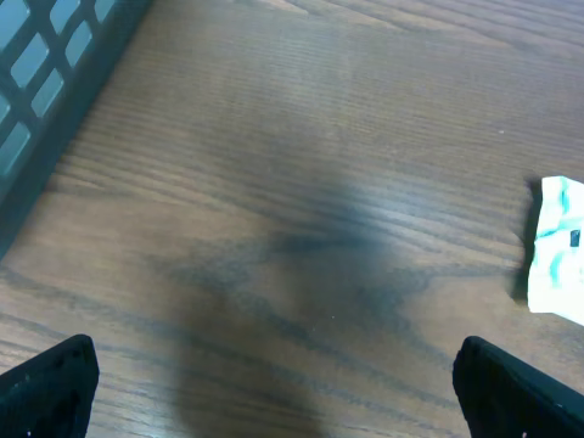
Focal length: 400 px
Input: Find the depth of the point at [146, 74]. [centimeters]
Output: 27.3 cm.
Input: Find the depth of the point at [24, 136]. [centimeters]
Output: 19.4 cm.
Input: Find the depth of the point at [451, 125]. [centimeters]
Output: 27.7 cm.
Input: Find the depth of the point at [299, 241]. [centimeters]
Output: 23.4 cm.
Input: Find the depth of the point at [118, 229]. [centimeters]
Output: 22.8 cm.
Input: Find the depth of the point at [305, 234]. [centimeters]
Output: 23.7 cm.
